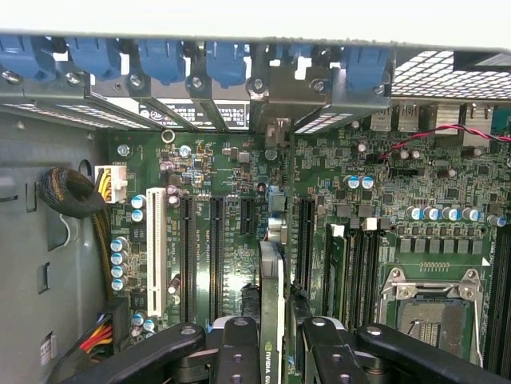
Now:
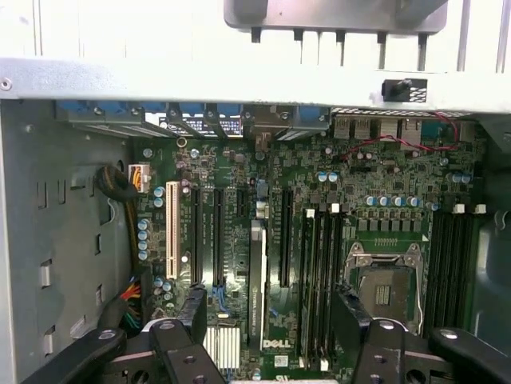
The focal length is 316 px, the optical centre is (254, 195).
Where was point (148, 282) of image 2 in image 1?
[123, 320]
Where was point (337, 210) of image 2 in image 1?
[374, 227]
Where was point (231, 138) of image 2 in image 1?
[233, 131]
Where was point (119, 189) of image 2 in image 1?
[72, 199]
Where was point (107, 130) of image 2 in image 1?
[51, 115]
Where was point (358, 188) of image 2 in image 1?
[398, 197]
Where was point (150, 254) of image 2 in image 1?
[128, 281]
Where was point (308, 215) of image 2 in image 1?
[335, 233]
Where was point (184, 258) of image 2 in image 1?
[172, 289]
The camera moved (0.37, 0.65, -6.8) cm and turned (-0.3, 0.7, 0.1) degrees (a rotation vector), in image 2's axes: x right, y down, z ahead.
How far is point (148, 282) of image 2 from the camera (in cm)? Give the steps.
Same point in image 1: (123, 320)
Lens distortion: small
Without the rotation = (123, 320) rotated by (0.3, -0.7, -0.1) degrees = (119, 319)
Disparity in y = 319 - 282 = 37 px
Pixels from centre = 319 - 195 = 124 px
Depth = (focal length * move down - pixels from centre * move ahead) / disparity = (316 * 0.65 - 124 * (-6.8)) / 37 = (205.4 - (-843.2)) / 37 = 1048.6 / 37 = 28.3 cm
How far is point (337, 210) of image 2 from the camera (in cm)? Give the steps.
Same point in image 1: (374, 227)
Lens distortion: small
Without the rotation = (374, 227) rotated by (0.3, -0.7, -0.1) degrees = (370, 225)
Disparity in x = 370 - 337 = 33 px
Pixels from centre = 370 - 254 = 116 px
Depth = (focal length * move right - pixels from centre * move ahead) / disparity = (316 * 0.37 - 116 * (-6.8)) / 33 = (116.92 - (-788.8)) / 33 = 905.72 / 33 = 27.4 cm
